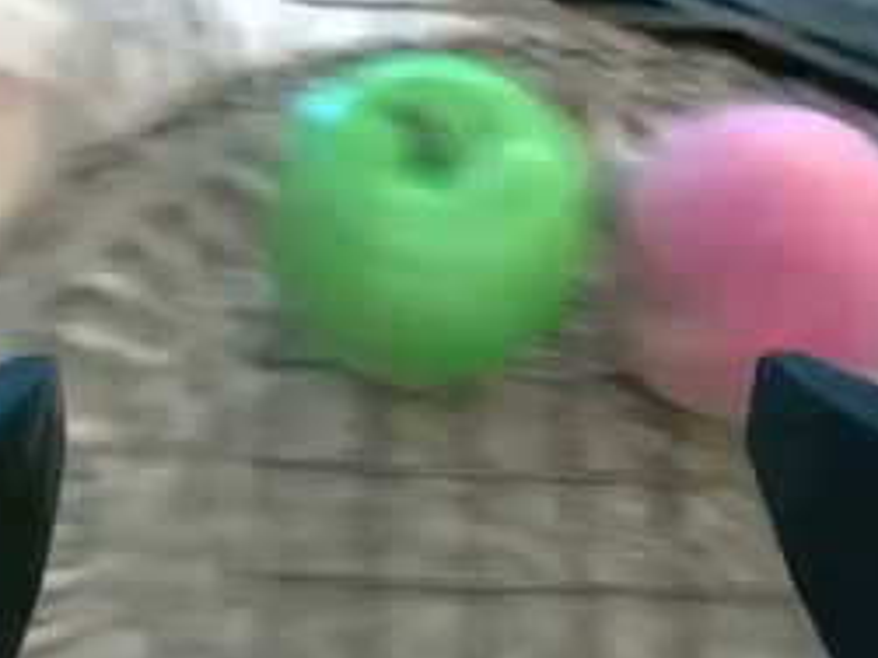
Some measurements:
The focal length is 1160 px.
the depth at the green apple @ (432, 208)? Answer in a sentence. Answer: In this image, the depth of the green apple @ (432, 208) is roughly 9.9 inches.
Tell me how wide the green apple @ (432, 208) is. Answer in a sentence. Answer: Measured across, the green apple @ (432, 208) comes to 2.8 inches.
